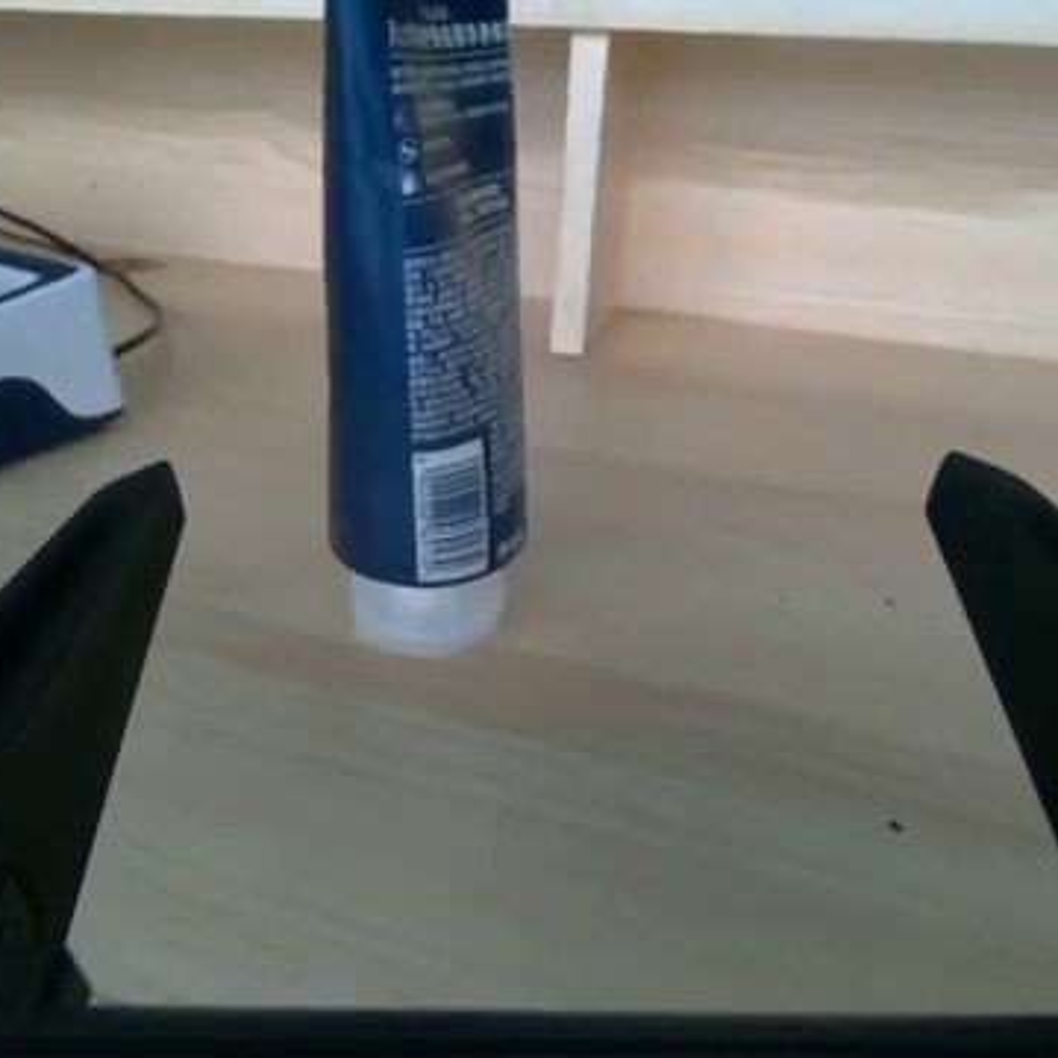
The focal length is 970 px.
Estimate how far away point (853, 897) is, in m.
0.208
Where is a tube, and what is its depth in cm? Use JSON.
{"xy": [424, 324], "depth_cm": 22.2}
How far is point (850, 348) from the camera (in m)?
0.510
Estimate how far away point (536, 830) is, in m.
0.221
